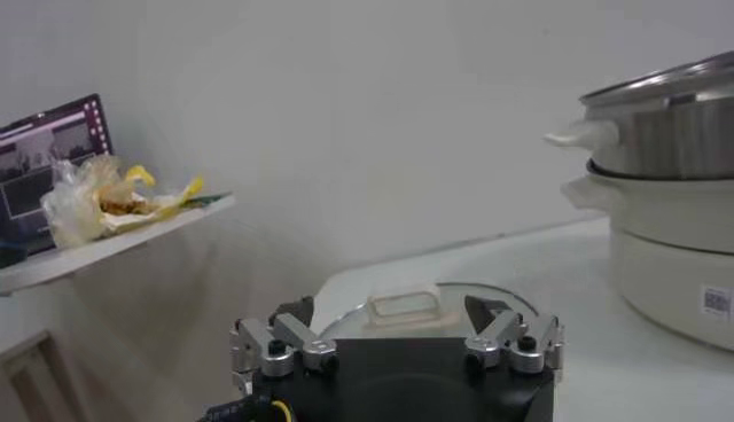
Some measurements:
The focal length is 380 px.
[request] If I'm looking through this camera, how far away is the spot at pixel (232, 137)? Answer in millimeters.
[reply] Around 774 mm.
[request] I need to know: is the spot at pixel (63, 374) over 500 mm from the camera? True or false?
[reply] True.
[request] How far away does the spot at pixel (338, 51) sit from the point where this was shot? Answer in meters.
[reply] Around 0.682 m.
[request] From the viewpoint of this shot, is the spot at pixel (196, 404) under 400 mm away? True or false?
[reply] False.
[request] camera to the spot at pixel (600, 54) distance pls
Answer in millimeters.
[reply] Around 592 mm.
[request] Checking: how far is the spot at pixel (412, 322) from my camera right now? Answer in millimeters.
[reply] Around 440 mm.
